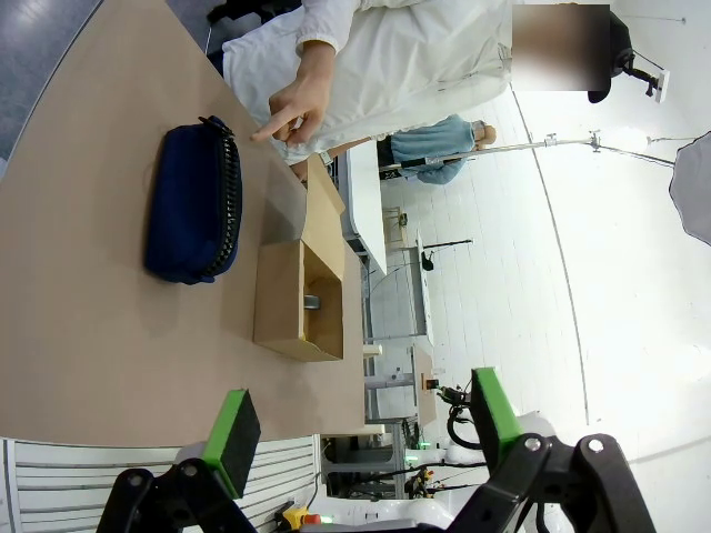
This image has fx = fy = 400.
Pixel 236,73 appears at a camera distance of 75.4 centimetres.
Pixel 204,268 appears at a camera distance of 43.8 centimetres.
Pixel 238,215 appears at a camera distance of 47.2 centimetres.
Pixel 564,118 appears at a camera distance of 409.8 centimetres.
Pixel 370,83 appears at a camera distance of 76.0 centimetres.
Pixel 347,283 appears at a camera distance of 124.3 centimetres.
